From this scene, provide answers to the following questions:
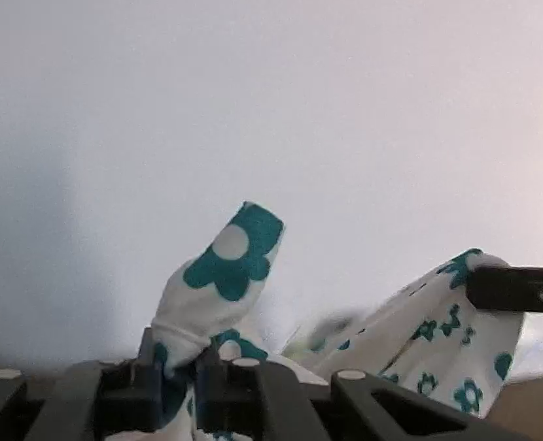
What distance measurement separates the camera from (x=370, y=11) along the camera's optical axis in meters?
0.575

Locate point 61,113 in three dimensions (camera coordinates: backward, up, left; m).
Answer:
(-0.530, 0.129, 0.246)

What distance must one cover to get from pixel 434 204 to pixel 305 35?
295mm

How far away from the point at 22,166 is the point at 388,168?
0.471 m

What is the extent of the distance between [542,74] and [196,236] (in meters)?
0.581

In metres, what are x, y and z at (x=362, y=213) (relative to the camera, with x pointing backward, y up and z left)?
(-0.652, 0.009, -0.123)

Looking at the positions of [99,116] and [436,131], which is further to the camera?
[436,131]

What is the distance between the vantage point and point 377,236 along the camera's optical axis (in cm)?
66.7

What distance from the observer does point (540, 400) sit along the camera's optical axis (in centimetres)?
59.7

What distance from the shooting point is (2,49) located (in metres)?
0.489

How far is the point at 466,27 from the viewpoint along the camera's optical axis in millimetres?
607

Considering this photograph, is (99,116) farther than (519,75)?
No

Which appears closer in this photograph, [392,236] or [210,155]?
[210,155]

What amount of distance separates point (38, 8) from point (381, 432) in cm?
57.6

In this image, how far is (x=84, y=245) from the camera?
58.1cm

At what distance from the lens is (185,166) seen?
1.915ft

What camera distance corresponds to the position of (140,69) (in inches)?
21.17

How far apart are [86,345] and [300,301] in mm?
301

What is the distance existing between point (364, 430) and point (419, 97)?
60.9 cm

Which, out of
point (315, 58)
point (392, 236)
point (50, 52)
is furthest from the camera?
point (392, 236)

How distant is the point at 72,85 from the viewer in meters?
0.523

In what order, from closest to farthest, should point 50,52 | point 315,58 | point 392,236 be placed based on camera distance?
point 50,52 < point 315,58 < point 392,236

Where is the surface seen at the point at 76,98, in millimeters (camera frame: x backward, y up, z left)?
(-530, 146, 226)
